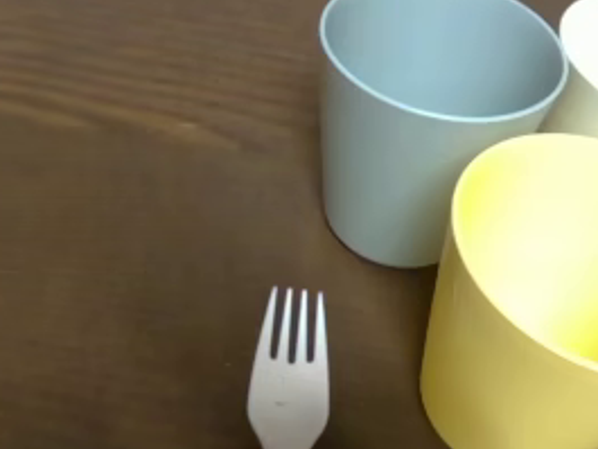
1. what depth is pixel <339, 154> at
Measured from the camera, pixel <339, 154> is 24.1 centimetres away.
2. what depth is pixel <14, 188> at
Measured from the camera, pixel <14, 188> is 28.5 centimetres away.
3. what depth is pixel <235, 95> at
Measured from the camera, pixel <235, 95> is 33.3 centimetres away.
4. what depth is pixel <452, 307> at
Measured from the camera, pixel <452, 307> is 18.4 centimetres away.
